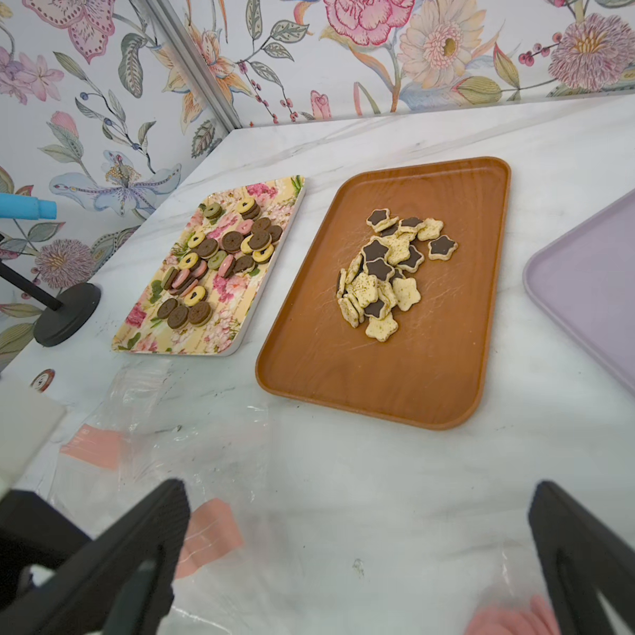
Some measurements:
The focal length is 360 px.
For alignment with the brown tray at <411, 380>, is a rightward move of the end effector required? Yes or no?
Yes
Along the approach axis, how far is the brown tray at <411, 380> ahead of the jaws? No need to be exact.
18 cm
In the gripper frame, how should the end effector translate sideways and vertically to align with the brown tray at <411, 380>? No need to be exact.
4 cm to the right and 10 cm down
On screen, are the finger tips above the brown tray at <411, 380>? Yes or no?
No
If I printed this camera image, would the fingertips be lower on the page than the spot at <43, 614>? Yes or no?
No
